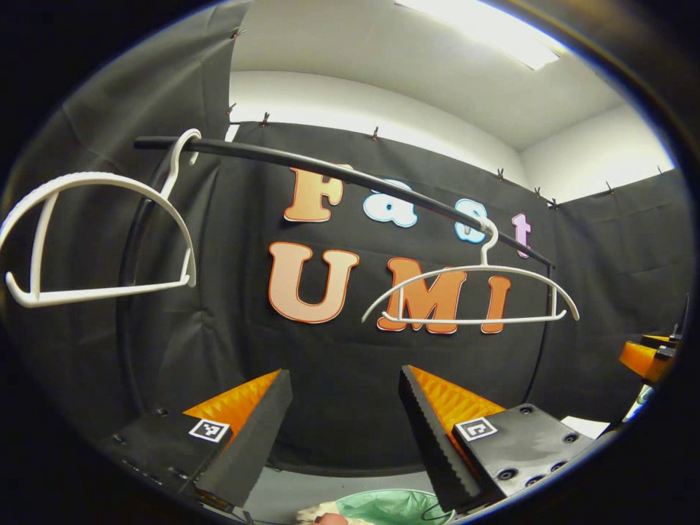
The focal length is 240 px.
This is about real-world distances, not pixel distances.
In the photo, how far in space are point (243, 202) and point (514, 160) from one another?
2.54m

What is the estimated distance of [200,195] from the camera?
751 millimetres

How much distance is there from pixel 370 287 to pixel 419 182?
567mm

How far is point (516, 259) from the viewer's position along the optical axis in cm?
87.8

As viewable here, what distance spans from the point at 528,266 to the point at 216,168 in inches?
59.22

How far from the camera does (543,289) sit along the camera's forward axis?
85.6 cm

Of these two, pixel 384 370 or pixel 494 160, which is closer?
pixel 384 370

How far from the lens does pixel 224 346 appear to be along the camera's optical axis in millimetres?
730

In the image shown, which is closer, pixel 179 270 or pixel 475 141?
pixel 179 270

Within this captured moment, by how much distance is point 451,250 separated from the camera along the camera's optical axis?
87.6cm

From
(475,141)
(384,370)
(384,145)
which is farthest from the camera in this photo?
(475,141)

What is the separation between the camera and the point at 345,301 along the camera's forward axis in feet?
2.71

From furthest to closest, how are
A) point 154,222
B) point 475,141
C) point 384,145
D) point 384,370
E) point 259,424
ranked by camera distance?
point 475,141 → point 384,145 → point 384,370 → point 154,222 → point 259,424

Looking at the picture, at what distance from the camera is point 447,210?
0.32 metres

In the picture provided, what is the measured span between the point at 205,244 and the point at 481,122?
2.57m

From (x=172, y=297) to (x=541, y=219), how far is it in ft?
5.89

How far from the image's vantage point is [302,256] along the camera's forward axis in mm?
836

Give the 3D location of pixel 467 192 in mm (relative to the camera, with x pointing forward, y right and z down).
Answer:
(972, 561, -383)

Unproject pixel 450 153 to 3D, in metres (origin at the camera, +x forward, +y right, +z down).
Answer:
(1.523, 0.795, -0.971)

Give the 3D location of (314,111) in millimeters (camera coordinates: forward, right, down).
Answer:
(1235, -229, -1146)

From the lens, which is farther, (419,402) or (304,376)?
(304,376)

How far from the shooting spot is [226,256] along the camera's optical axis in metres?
0.80

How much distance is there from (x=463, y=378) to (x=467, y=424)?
3.098 ft
